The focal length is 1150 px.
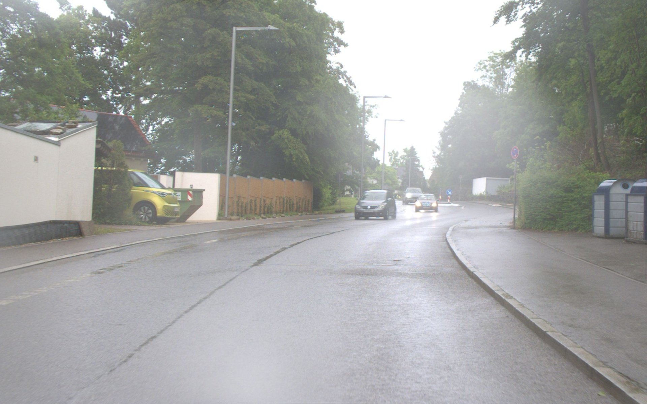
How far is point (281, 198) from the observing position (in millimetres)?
58127

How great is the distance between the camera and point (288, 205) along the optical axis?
6001cm

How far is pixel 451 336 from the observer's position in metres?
11.6

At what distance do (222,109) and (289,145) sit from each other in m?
7.57

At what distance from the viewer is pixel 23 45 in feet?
159

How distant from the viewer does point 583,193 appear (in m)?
37.4

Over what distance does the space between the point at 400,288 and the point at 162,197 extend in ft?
75.7

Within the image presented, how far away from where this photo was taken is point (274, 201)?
5679cm

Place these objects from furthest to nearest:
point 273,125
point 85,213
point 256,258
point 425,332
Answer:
1. point 273,125
2. point 85,213
3. point 256,258
4. point 425,332

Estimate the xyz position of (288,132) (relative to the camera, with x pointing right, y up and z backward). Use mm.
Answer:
(-1810, 3600, -64081)

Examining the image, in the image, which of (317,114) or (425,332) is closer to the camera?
(425,332)

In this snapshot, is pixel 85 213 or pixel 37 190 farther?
pixel 85 213

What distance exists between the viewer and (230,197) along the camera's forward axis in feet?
161

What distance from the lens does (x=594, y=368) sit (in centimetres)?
944

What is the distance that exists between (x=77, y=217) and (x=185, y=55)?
39711 mm

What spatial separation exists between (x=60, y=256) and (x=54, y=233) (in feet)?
15.2

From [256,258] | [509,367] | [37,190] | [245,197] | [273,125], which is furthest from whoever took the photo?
[273,125]

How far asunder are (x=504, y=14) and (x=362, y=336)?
3442 centimetres

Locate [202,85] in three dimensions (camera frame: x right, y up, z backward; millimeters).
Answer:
(-6493, 6058, -62746)

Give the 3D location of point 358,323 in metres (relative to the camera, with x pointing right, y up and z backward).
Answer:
(0.40, -1.34, -12.49)

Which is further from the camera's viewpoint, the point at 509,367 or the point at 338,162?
the point at 338,162

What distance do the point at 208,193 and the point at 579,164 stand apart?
15138 mm

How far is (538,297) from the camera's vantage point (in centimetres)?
1472
